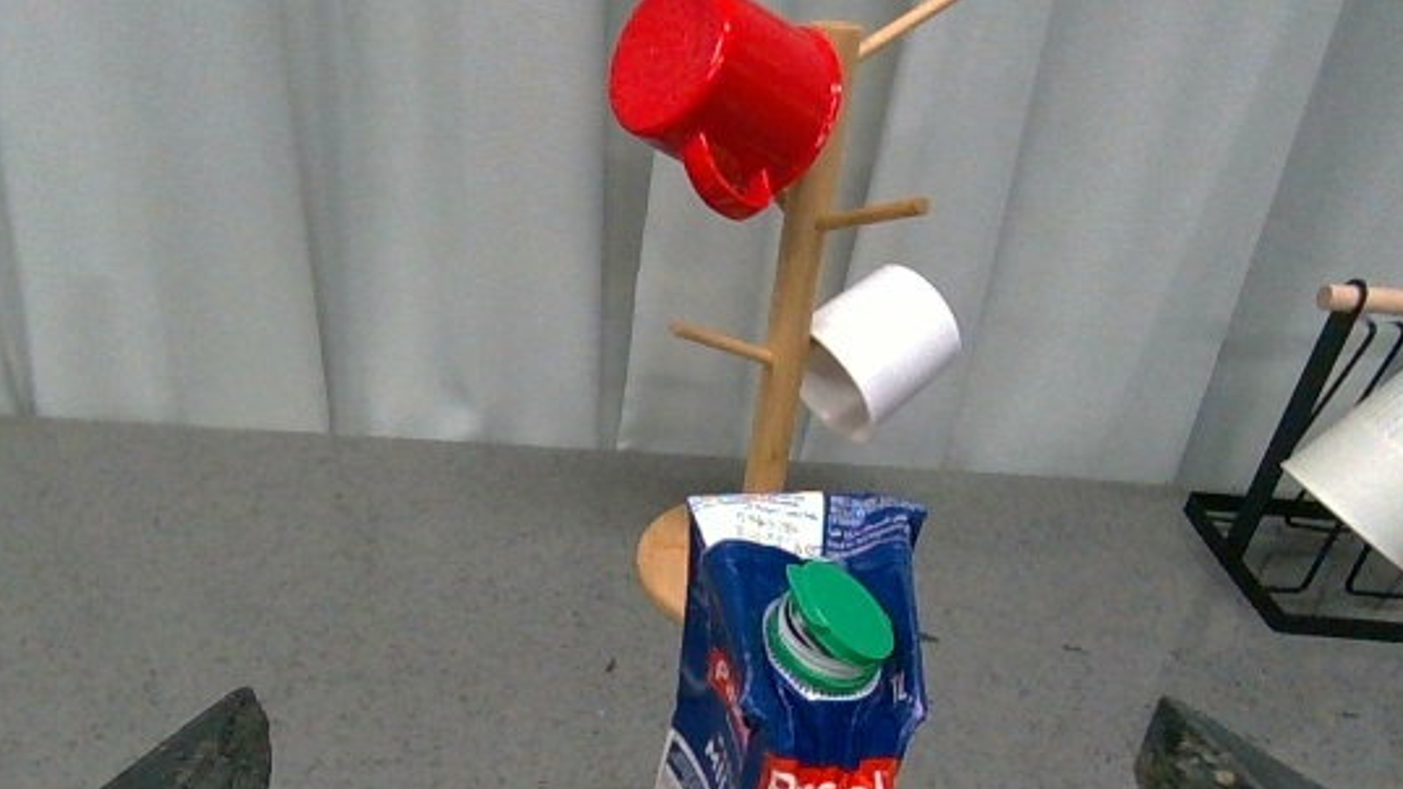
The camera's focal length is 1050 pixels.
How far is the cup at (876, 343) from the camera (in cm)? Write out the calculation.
Real size ≈ 8.8 cm
Edge pixels: (807, 407), (934, 290)
Size in the image = √((934 - 807)² + (407 - 290)²) = 173 px
Distance = focal length · real size / size in the image = 1050 · 8.8 / 173 = 53.4 cm
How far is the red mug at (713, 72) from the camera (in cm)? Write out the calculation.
Real size ≈ 9.3 cm
Edge pixels: (639, 5), (811, 161)
Size in the image = √((811 - 639)² + (161 - 5)²) = 232 px
Distance = focal length · real size / size in the image = 1050 · 9.3 / 232 = 42.1 cm
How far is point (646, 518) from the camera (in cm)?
64.7
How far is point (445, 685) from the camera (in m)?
0.512
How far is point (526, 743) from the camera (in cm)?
48.3
